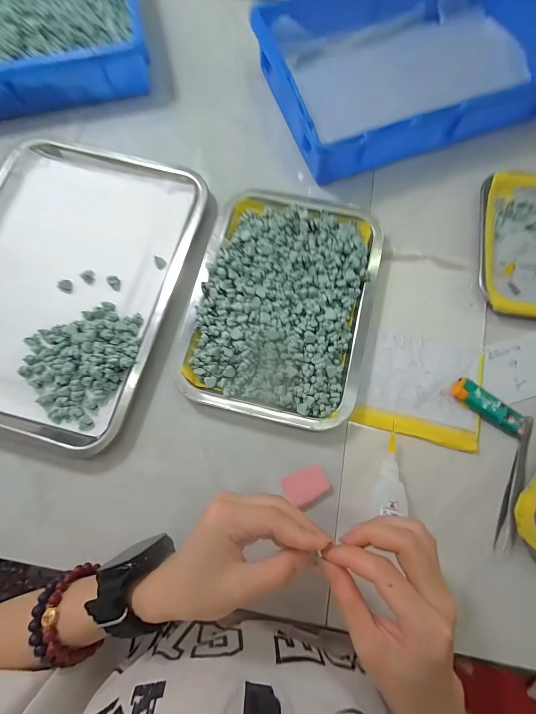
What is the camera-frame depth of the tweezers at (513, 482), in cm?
29.2
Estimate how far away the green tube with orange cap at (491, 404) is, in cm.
30.9
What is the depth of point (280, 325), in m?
0.321
